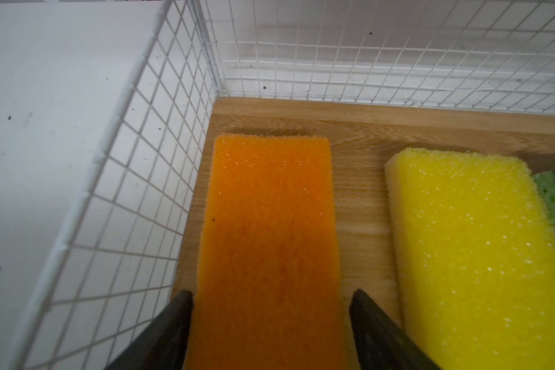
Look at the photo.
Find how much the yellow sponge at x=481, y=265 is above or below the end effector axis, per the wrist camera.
0.5 inches up relative to the gripper axis.

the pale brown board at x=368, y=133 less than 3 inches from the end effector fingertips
No.

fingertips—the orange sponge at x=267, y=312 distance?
Close to 0.2 inches.

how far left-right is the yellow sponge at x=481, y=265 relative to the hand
3.9 inches to the right, approximately.

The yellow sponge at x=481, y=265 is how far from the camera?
Somewhere near 3.8 inches.

